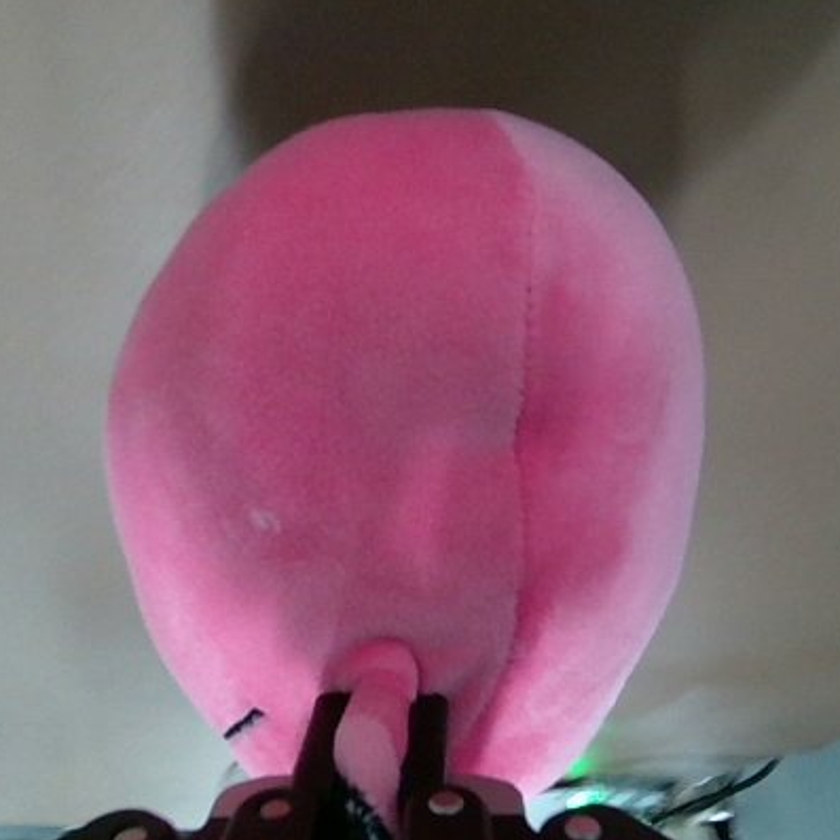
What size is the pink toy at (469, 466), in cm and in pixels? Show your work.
True size ≈ 13.8 cm
Endpoints: (108, 466), (697, 466)
Apparent size = 697 − 108 = 589 px
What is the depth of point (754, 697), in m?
0.82
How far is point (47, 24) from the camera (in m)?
0.21
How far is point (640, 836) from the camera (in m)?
0.11
